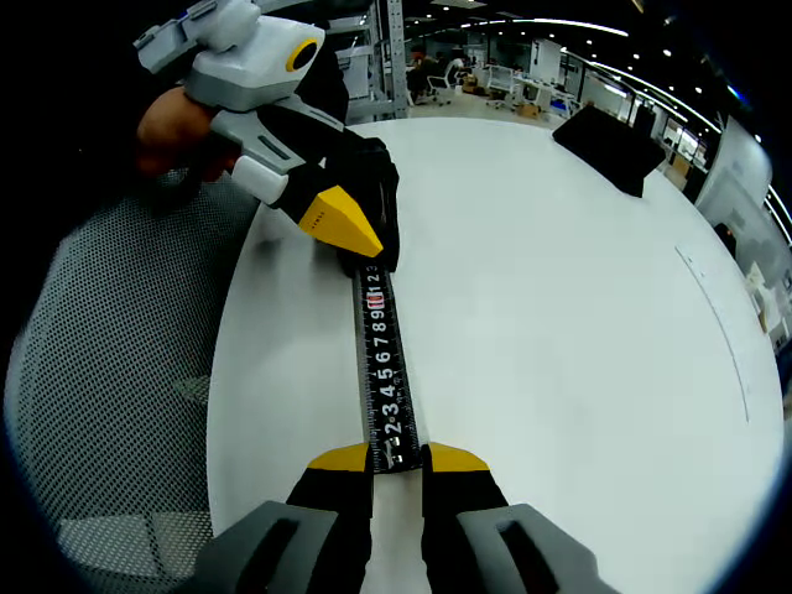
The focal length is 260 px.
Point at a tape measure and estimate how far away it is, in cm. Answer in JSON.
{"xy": [394, 444], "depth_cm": 10.5}
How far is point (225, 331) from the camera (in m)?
0.167
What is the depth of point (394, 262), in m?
0.177
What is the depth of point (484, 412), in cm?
13.0
